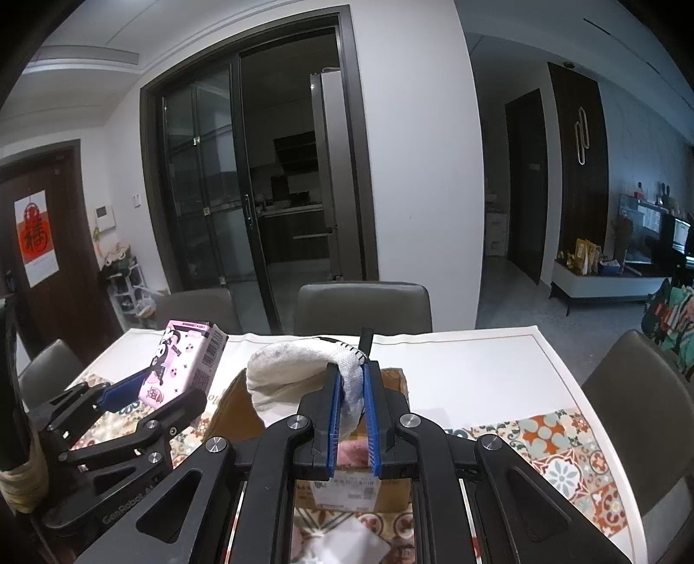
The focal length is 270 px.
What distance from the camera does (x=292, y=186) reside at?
3.44 metres

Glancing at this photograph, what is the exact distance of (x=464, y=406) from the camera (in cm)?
42.4

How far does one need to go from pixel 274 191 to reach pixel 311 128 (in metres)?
1.05

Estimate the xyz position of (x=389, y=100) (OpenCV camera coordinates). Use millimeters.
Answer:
(189, -968, 1035)

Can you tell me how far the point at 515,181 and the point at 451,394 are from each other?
10.560 feet

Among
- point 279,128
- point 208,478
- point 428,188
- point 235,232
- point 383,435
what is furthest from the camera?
point 279,128

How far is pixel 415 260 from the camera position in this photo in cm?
139.4

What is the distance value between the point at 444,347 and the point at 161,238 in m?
1.94

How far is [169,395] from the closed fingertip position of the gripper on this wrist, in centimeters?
11.8

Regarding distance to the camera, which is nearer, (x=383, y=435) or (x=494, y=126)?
(x=383, y=435)

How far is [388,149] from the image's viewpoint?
1.15 m

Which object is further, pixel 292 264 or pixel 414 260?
pixel 292 264

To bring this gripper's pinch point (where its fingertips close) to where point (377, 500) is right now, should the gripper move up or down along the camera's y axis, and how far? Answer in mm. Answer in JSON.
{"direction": "down", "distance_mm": 193}

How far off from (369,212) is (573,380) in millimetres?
1165

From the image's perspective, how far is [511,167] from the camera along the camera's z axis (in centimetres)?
259.3

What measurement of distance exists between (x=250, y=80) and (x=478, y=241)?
9.192 feet

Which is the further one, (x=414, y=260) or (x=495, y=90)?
(x=495, y=90)

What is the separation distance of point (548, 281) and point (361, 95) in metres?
2.32

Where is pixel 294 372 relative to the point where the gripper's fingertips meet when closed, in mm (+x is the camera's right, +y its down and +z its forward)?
(-30, 2, 4)

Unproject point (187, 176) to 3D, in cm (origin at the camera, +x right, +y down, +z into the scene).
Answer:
(-110.6, -82.9, 142.6)

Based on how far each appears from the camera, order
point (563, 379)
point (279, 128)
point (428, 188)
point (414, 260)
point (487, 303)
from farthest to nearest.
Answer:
1. point (279, 128)
2. point (487, 303)
3. point (414, 260)
4. point (428, 188)
5. point (563, 379)

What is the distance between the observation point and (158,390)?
136 mm

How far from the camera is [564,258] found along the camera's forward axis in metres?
1.81

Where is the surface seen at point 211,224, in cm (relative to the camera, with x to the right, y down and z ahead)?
(-92.0, -49.1, 155.3)

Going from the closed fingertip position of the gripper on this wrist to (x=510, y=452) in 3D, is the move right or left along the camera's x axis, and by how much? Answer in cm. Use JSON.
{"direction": "right", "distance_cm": 4.4}

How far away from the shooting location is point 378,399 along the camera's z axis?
90 millimetres

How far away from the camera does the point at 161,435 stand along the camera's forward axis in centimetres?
9.5
